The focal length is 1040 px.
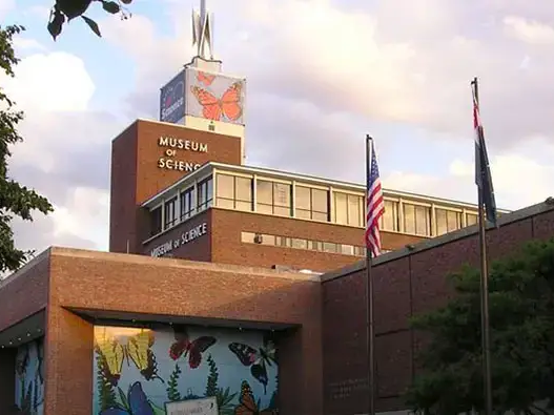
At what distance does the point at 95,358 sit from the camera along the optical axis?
139 ft

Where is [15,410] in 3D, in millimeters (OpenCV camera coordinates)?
(-12616, 9782, 50370)

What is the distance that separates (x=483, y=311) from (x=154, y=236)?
52580 mm

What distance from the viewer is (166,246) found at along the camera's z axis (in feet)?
241

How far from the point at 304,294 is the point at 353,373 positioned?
4495 millimetres

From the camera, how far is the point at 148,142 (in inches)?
3132

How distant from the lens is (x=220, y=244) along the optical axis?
217 ft

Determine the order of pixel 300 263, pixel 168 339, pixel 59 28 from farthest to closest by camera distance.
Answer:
pixel 300 263, pixel 168 339, pixel 59 28

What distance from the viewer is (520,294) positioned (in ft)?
88.0

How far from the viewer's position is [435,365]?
28.1 m

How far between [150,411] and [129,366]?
209cm

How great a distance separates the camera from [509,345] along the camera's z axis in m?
25.9

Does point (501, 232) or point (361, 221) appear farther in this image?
point (361, 221)

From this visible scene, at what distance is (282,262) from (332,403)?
2371cm

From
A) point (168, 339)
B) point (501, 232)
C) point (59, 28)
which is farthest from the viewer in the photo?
point (168, 339)

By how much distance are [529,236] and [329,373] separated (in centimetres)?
1437

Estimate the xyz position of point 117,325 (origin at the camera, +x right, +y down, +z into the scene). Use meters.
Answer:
(-6.65, 4.90, 43.39)

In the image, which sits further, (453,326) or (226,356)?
(226,356)

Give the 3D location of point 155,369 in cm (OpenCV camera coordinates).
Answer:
(-515, 685, 4404)

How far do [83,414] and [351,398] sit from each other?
10.9 metres

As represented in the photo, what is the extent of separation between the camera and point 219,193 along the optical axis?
67230 mm

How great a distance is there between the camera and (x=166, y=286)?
42836mm
